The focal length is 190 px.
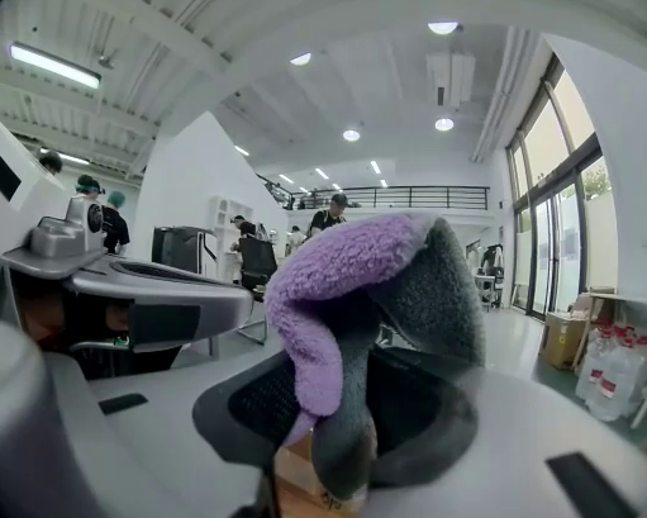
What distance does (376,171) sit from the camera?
18.674ft

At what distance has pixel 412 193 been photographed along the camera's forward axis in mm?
5245

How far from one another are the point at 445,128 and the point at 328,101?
3092mm

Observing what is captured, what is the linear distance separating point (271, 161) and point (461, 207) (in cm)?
618.9

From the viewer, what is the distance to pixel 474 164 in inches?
165.96

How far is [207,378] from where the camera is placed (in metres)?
1.082

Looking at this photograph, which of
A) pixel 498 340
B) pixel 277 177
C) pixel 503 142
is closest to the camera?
pixel 498 340

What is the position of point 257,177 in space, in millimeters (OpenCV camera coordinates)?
(-1697, -2040, 4518)

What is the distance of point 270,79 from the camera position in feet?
11.345

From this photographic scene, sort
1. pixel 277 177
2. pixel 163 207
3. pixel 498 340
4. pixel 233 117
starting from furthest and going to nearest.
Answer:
pixel 277 177
pixel 233 117
pixel 163 207
pixel 498 340

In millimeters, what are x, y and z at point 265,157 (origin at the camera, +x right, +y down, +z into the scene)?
(-2022, -3411, 5899)

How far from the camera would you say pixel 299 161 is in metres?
6.103

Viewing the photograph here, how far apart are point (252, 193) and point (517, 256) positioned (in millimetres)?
6481

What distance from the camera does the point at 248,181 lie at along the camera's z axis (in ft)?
13.948

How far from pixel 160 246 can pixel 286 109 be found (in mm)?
4512

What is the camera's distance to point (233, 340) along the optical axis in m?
1.693

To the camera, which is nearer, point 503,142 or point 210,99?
point 210,99

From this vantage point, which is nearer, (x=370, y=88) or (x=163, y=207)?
(x=163, y=207)

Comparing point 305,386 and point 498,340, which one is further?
point 498,340

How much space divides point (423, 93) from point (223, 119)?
530.3 centimetres

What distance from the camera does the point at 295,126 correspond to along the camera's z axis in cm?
475.6

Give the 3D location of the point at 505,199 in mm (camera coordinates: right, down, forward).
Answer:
(4376, -1409, 3324)

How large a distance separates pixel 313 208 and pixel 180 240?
490.2 cm
